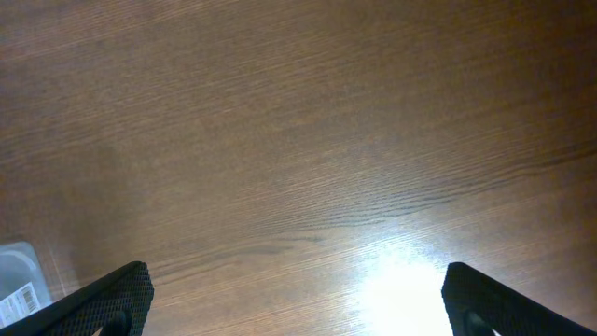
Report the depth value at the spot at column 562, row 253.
Looking through the camera, the spot at column 562, row 253 is about 37.6 centimetres away.

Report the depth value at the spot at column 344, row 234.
Looking through the camera, the spot at column 344, row 234 is about 35.6 centimetres away.

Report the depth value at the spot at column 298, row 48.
Looking through the camera, the spot at column 298, row 48 is about 32.9 centimetres away.

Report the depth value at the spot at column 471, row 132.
Looking through the camera, the spot at column 471, row 132 is about 35.2 centimetres away.

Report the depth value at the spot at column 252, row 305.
Looking through the camera, the spot at column 252, row 305 is about 35.9 centimetres away.

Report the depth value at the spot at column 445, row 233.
Looking through the camera, the spot at column 445, row 233 is about 36.4 centimetres away.

